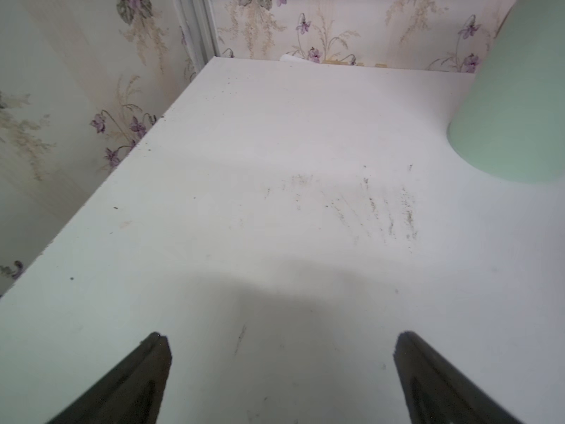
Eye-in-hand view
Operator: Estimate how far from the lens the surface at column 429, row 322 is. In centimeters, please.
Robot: The depth is 15.3 centimeters.
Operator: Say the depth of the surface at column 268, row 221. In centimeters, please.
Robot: 20.7 centimeters from the camera.
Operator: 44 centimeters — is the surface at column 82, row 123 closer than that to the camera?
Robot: yes
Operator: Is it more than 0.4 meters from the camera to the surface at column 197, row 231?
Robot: no
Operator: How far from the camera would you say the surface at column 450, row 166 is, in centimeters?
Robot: It's about 22.8 centimeters away.
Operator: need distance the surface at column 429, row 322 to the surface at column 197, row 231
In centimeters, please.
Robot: 18.4 centimeters or so.
